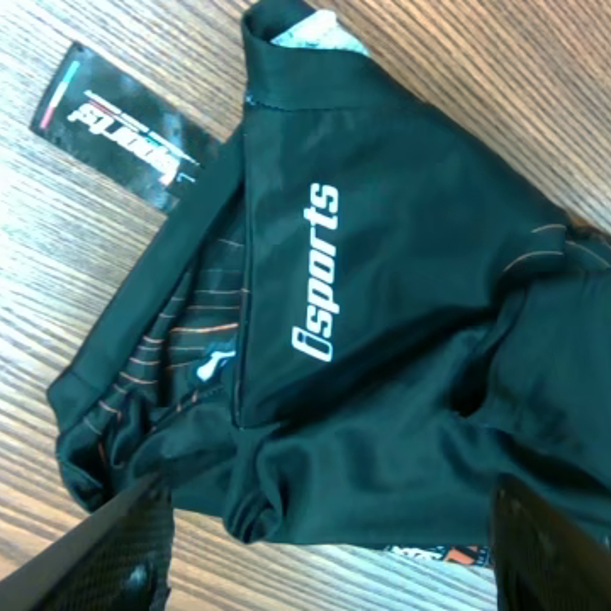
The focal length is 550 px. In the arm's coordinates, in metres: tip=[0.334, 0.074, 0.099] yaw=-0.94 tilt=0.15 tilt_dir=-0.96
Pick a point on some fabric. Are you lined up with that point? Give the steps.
Fabric: pixel (377, 341)
Where the gripper would land: (289, 273)
Gap right in the picture: about 0.031 m
Gap up in the picture: about -0.026 m
Picture right, in the arm's axes = (cos(yaw), sin(yaw)) = (cos(-0.94), sin(-0.94)) = (0.590, -0.808)
Picture up, in the arm's axes = (-sin(yaw), cos(yaw)) = (0.808, 0.590)
Move = gap right * picture right + gap up * picture up = 0.031 * (0.590, -0.808) + (-0.026) * (0.808, 0.590) = (-0.003, -0.040) m
Goal = tip + move = (0.334, 0.074) + (-0.003, -0.040) = (0.331, 0.034) m
Distance to move = sqrt((-0.003)^2 + (-0.040)^2) = 0.040 m
Lined up (within 0.02 m)? 0.040 >= 0.02, so no
